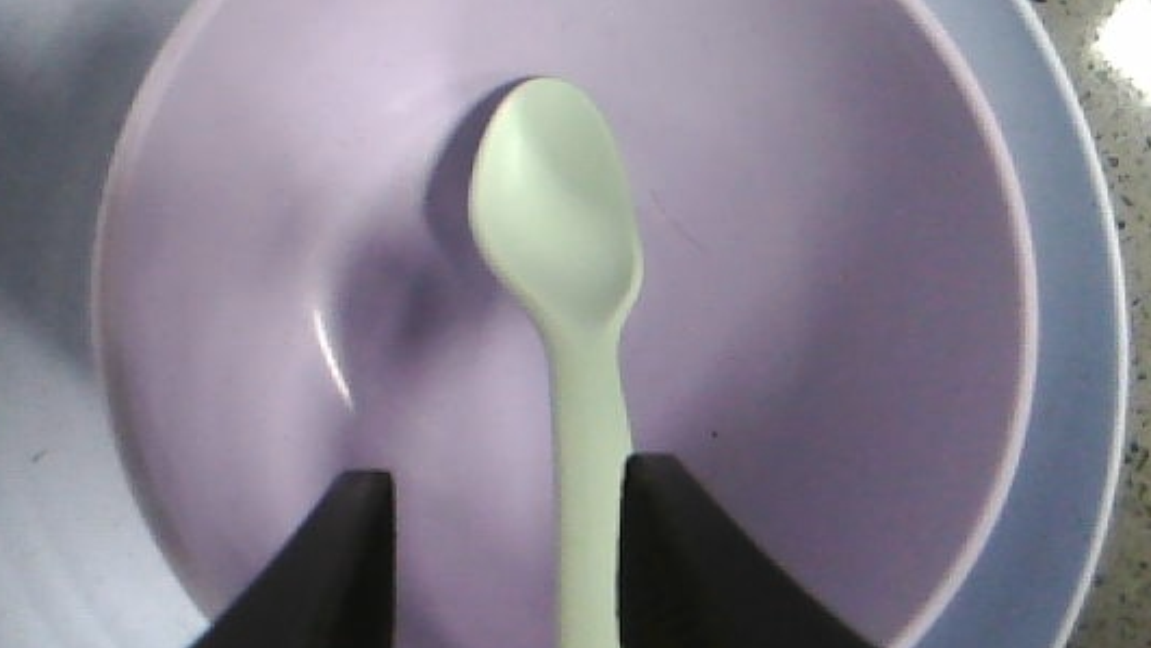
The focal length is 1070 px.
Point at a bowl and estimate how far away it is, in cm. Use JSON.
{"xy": [302, 321], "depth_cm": 19.3}
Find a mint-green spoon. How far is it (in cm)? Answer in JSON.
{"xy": [553, 224], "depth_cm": 19.5}
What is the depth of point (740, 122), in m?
0.197
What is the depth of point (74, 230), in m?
0.185
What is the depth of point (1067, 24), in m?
0.236
